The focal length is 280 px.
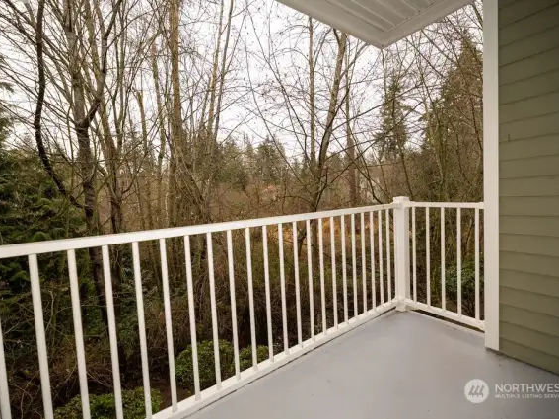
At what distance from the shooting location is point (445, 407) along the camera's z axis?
152cm

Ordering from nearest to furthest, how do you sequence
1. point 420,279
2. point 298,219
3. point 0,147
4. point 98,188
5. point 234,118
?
point 298,219
point 0,147
point 98,188
point 234,118
point 420,279

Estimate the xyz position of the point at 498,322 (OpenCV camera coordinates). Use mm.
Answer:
(1476, 767, 1963)

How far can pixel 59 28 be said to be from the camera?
254cm

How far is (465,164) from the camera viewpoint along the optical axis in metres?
4.32

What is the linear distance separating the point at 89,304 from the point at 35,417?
116cm

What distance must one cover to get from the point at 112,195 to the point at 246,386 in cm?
264

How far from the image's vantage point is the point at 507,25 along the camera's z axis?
1.80m

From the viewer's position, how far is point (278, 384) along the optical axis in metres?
1.76

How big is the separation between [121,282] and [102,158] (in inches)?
65.6

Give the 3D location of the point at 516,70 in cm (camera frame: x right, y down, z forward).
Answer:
(144, -85, 178)

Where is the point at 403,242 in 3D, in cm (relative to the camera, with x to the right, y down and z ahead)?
(118, 31, 273)

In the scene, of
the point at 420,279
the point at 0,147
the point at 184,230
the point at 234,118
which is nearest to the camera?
the point at 184,230

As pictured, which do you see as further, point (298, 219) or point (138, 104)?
point (138, 104)

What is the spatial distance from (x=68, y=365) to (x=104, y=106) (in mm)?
2808

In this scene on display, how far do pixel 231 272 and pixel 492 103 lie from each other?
6.59ft

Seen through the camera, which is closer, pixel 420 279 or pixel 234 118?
pixel 234 118

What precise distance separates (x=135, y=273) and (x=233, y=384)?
3.06ft

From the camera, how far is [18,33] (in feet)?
7.79

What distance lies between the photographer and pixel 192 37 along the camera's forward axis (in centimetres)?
337

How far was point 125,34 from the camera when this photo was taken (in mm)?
2846

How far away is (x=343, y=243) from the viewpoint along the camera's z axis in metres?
2.35

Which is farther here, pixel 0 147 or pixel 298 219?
pixel 0 147
